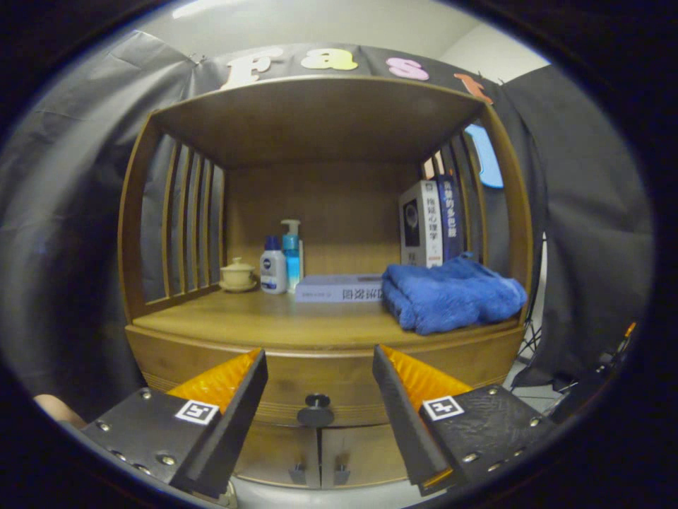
the closed drawer at (316, 386) camera depth: 20.0 centimeters
front-most of pixel (256, 146), pixel (415, 160): pixel (256, 146)
depth to pixel (239, 411): 7.2 centimeters
pixel (415, 160) → the closed drawer at (316, 386) length: 59.1 centimeters
